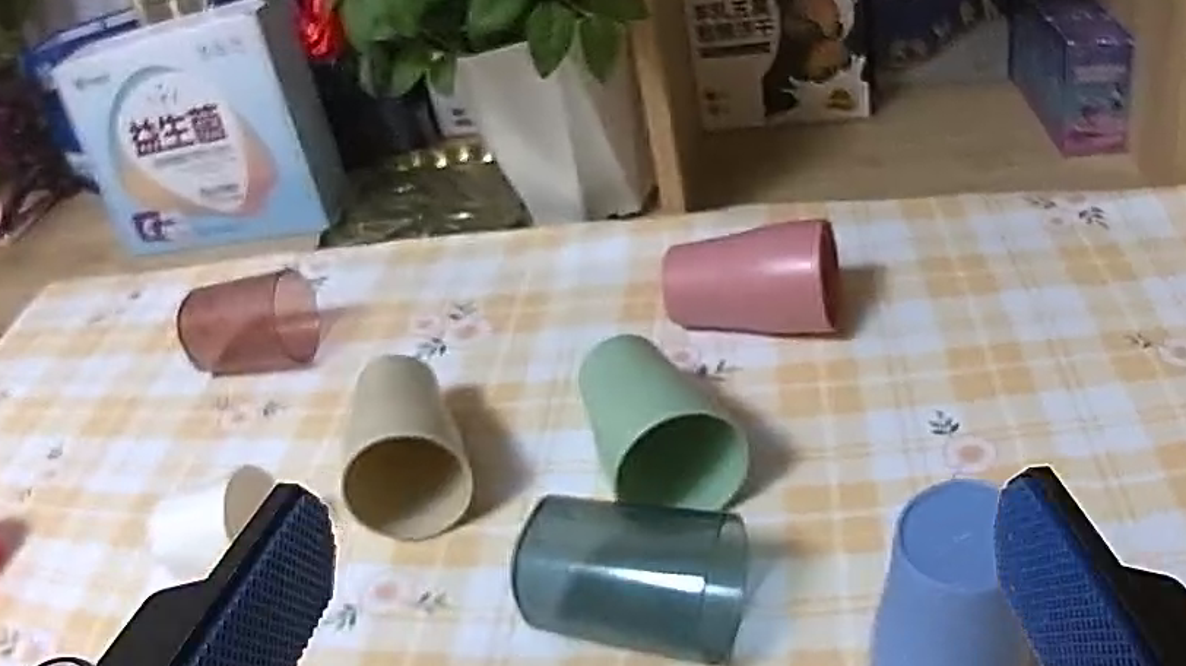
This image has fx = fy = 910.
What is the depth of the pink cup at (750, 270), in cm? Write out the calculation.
Actual size ≈ 6.6 cm
Opposite edges: (749, 230), (752, 335)
Apparent size = √((752 − 749)² + (335 − 230)²) = 105 px
Distance from the camera = focal length × actual size ÷ apparent size = 910 × 6.6 ÷ 105 = 57.2 cm
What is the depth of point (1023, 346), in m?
0.527
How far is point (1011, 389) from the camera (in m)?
0.500
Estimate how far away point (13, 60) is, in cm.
98.4
